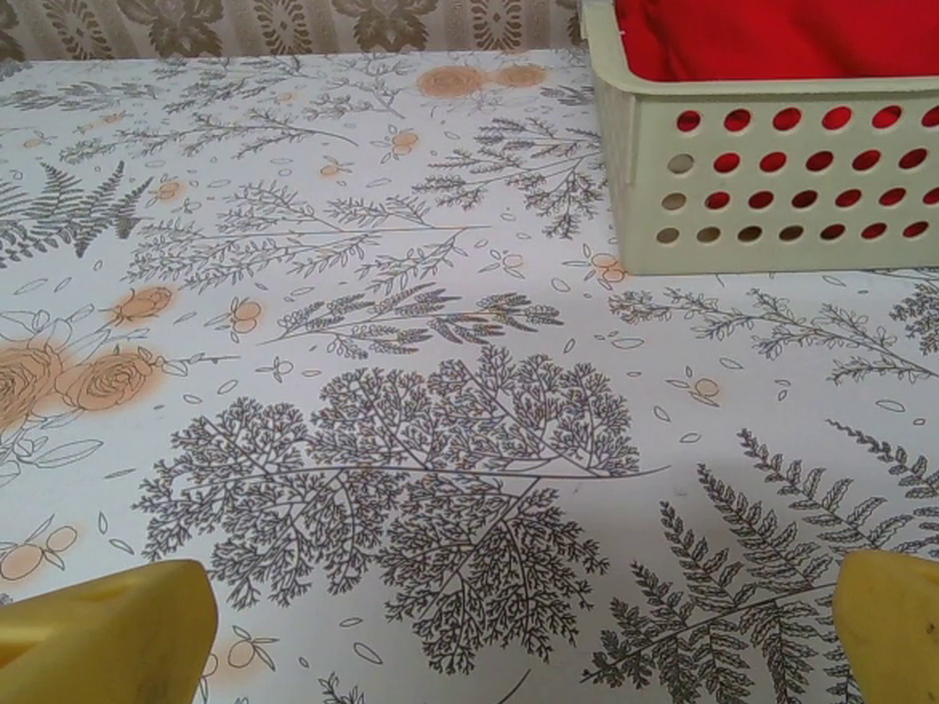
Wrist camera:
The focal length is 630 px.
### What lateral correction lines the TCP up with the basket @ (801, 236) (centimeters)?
right 10.6

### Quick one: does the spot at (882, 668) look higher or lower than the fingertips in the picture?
lower

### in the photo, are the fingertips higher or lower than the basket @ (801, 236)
lower

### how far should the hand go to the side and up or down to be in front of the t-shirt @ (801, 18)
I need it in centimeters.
right 11.5 / up 8.6

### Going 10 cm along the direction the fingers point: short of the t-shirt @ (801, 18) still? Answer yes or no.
yes

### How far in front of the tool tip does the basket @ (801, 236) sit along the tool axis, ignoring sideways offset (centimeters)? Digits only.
15.7

